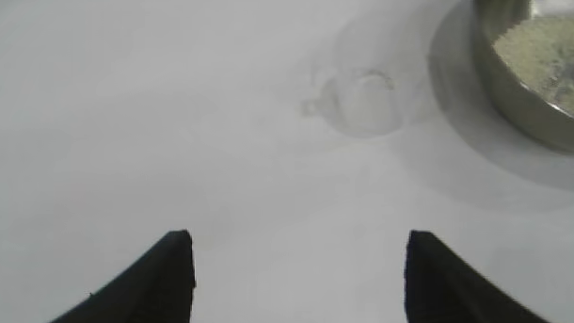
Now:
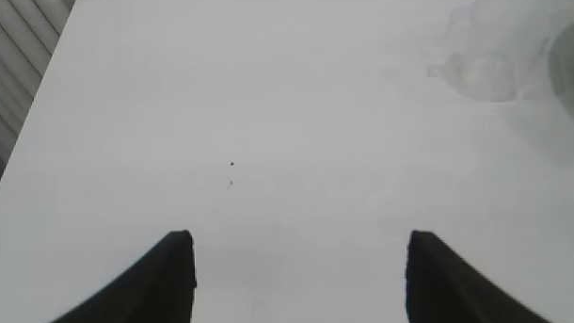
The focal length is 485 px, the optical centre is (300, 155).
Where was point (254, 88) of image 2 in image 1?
[103, 182]
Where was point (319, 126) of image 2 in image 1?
[193, 216]
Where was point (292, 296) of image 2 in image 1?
out of view
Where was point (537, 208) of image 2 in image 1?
hidden
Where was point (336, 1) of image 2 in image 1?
[180, 34]
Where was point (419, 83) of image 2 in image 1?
[296, 130]
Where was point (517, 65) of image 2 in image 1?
[397, 83]
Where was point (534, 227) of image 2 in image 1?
hidden
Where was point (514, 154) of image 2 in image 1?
[412, 201]
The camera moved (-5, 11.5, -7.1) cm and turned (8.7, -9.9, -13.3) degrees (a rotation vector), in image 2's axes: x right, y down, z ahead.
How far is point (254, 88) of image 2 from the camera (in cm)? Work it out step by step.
Same point in image 1: (103, 182)
Lens distortion: small
Without the rotation = (103, 182) rotated by (-8.7, 9.9, 13.3) degrees = (183, 218)
Disparity in y = 218 - 88 = 130 px
Pixels from centre = 218 - 155 = 63 px
Depth = (focal length * move down - pixels from centre * move ahead) / disparity = (485 * 11.5 - 63 * (-7.1)) / 130 = (5577.5 - (-447.3)) / 130 = 6024.8 / 130 = 46.3 cm
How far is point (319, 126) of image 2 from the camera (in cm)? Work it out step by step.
Same point in image 1: (193, 216)
Lens distortion: small
Without the rotation = (193, 216) rotated by (-8.7, 9.9, 13.3) degrees = (257, 273)
Disparity in y = 273 - 126 = 147 px
Pixels from centre = 273 - 155 = 118 px
Depth = (focal length * move down - pixels from centre * move ahead) / disparity = (485 * 11.5 - 118 * (-7.1)) / 147 = (5577.5 - (-837.8)) / 147 = 6415.3 / 147 = 43.6 cm
